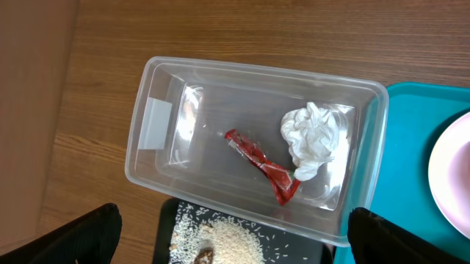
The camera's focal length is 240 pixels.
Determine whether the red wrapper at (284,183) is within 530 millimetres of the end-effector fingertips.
yes
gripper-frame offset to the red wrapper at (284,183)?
73 millimetres right / 153 millimetres down / 216 millimetres forward
